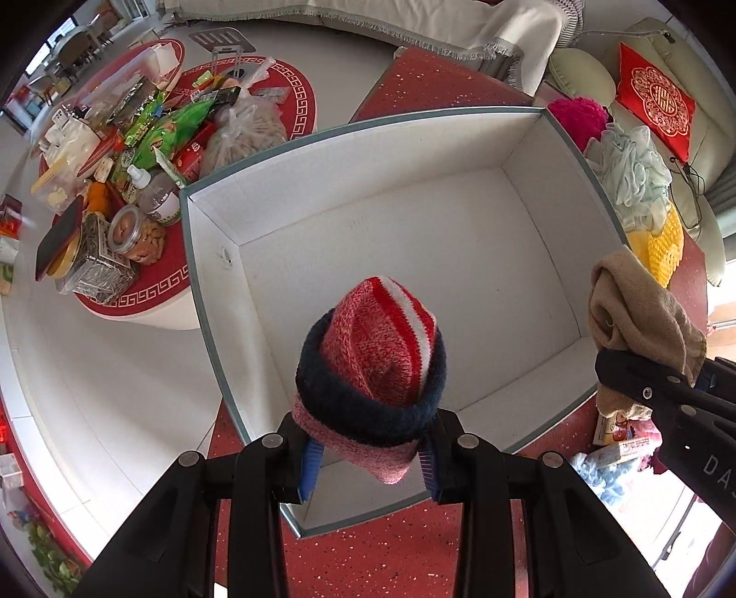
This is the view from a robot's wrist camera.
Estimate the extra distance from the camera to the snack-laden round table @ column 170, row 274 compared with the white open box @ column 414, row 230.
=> 18.0 cm
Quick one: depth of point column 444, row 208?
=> 24.2 cm
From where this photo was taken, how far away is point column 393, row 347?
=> 8.0 cm
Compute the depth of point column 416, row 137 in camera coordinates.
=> 17.2 cm
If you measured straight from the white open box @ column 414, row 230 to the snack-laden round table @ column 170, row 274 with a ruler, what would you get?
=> 43.8 cm
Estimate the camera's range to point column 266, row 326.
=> 21.8 cm
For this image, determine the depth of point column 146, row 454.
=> 72.7 cm
